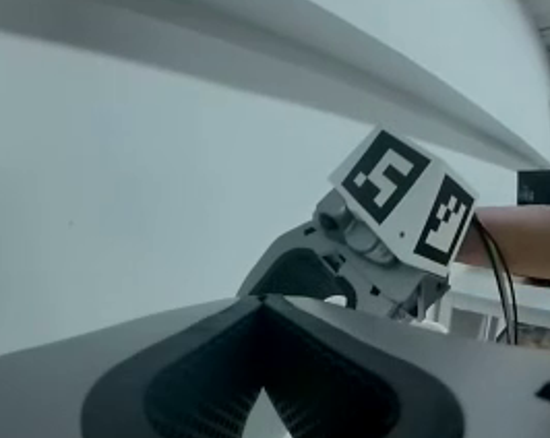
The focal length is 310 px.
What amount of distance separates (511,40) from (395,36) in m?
1.685

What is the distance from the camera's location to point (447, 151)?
4.048ft

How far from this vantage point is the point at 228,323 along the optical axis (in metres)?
0.106

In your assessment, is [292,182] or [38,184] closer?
[38,184]

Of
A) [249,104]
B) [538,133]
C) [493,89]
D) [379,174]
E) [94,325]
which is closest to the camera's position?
[379,174]

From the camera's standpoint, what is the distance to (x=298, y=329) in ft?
0.325

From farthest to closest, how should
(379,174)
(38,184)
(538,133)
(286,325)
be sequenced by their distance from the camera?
(538,133), (38,184), (379,174), (286,325)

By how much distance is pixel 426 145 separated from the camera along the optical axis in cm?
111.3

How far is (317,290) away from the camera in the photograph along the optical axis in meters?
0.287

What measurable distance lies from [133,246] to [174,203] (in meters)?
0.107

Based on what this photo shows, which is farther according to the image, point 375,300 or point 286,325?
point 375,300

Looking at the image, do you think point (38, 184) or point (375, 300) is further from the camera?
point (38, 184)

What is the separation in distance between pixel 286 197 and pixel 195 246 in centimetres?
23.8

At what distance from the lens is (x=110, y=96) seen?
18.03 inches

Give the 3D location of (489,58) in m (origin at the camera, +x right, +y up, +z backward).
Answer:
(1.042, 0.702, -1.191)

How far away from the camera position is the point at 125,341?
81mm

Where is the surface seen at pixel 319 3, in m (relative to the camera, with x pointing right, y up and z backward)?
(0.091, 0.410, -0.502)

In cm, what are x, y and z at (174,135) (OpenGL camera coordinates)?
(-18.5, 14.8, -54.0)

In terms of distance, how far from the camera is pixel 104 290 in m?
0.515

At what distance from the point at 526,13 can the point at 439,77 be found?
2800 millimetres

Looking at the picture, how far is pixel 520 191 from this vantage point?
126.0 centimetres

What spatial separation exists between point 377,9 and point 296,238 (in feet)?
2.166

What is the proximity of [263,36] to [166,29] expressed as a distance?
0.230m
